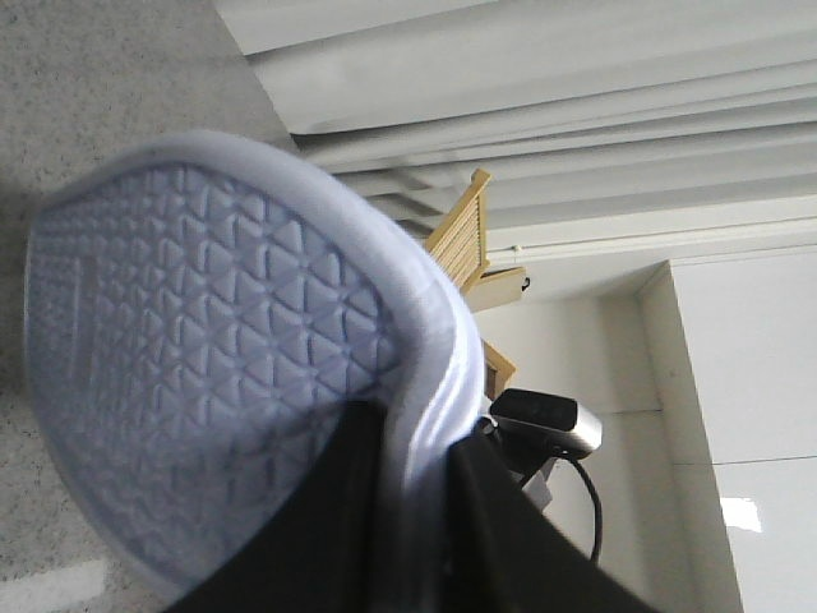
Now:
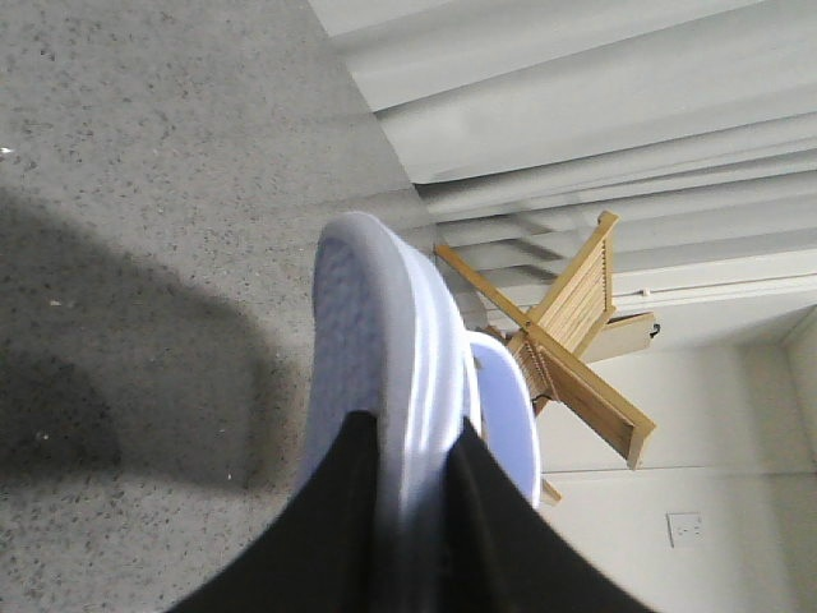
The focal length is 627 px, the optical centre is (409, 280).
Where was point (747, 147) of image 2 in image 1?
[607, 112]
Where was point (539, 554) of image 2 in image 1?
on the gripper
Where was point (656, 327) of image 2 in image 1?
[527, 281]
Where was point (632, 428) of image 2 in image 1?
[495, 372]
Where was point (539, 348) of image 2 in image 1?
hidden
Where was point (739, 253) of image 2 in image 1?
[600, 213]
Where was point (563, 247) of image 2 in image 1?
[442, 203]
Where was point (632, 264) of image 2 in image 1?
[506, 222]
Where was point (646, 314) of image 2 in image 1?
[518, 269]
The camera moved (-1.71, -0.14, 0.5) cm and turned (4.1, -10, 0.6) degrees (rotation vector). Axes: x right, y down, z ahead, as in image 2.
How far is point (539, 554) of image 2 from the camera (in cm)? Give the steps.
Match in image 1: it moves with the camera, so can't triangulate
Estimated depth: about 7.2 cm
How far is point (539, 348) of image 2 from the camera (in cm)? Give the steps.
Match in image 1: hidden, so can't triangulate
Estimated depth: about 89.8 cm
